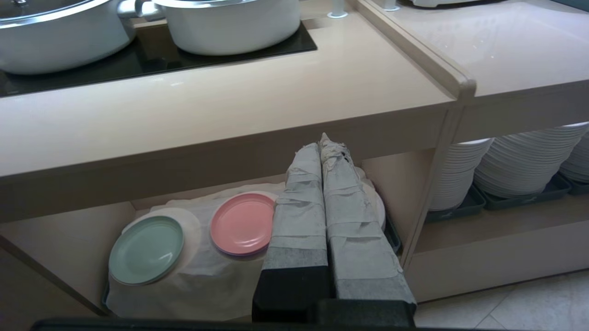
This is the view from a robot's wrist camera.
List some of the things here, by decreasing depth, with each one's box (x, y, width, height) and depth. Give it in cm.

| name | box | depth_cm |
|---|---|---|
| dark gray tray | [479, 173, 93, 37] | 89.7 |
| dark gray tray | [425, 185, 60, 38] | 88.1 |
| pink plate | [210, 192, 64, 63] | 81.1 |
| white plate | [376, 194, 10, 36] | 80.5 |
| green plate | [109, 216, 75, 69] | 78.0 |
| white cloth | [106, 183, 178, 138] | 74.4 |
| black induction cooktop | [0, 23, 317, 74] | 71.0 |
| silver cooking pot | [137, 0, 163, 55] | 59.2 |
| silver cooking pot | [0, 0, 138, 74] | 59.0 |

